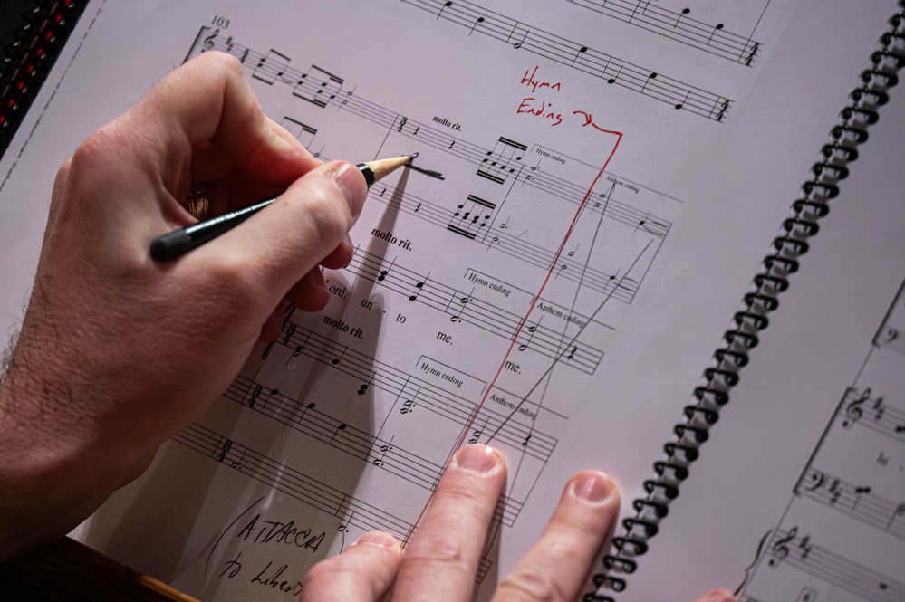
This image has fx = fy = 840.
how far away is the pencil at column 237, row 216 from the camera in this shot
254 millimeters, roughly.
